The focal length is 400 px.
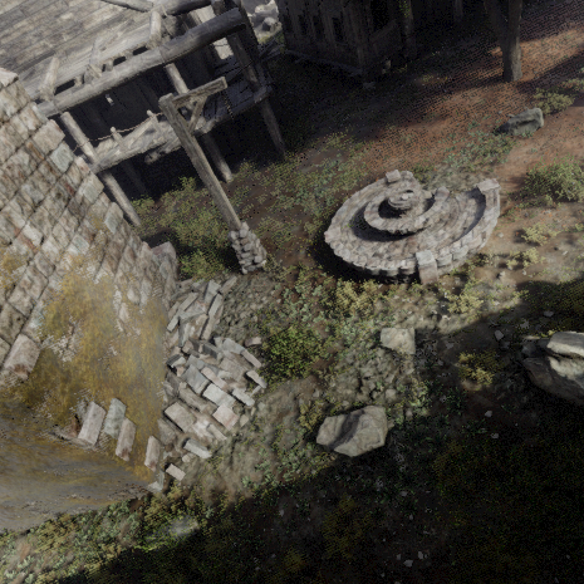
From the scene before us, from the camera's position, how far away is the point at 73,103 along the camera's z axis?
1469cm

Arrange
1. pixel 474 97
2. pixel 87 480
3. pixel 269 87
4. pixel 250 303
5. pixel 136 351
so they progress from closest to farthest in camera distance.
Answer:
pixel 87 480, pixel 136 351, pixel 250 303, pixel 474 97, pixel 269 87

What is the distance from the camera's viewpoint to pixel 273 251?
12.2 metres

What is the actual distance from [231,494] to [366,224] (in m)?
7.27

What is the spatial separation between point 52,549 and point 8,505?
1.31 metres

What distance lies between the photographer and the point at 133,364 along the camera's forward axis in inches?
342

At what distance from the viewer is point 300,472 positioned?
7.15 meters

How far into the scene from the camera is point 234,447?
8.07m

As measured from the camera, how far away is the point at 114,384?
310 inches

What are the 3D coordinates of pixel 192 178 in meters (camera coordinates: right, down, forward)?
(-4.20, -4.70, 17.52)

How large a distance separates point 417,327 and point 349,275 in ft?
8.10

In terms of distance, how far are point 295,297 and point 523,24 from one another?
14.1 m

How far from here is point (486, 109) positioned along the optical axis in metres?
12.9

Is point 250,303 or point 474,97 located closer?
point 250,303

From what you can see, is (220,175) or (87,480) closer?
(87,480)

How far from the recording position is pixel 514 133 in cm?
1145

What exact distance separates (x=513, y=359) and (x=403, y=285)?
2928mm

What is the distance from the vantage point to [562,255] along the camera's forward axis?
26.9 ft

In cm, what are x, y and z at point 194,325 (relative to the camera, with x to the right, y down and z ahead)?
(-264, 96, 1084)

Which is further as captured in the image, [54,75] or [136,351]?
[54,75]

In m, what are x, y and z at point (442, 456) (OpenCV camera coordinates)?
(2.42, 2.65, 6.22)

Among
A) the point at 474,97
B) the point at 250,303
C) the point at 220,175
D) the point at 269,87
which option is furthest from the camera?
the point at 220,175

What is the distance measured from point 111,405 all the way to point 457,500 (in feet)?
20.6
